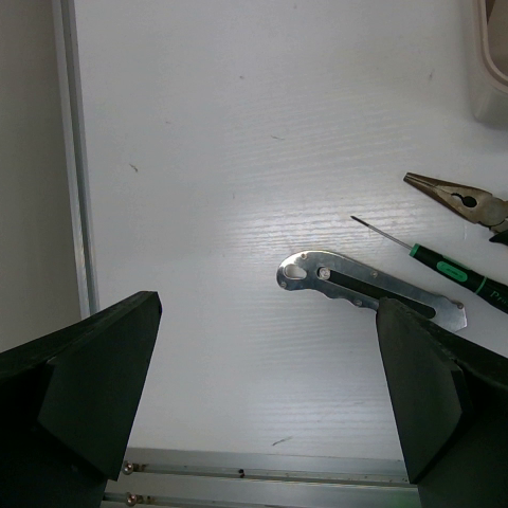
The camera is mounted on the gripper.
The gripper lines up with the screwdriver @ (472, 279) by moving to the right.
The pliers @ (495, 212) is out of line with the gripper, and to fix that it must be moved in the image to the left.
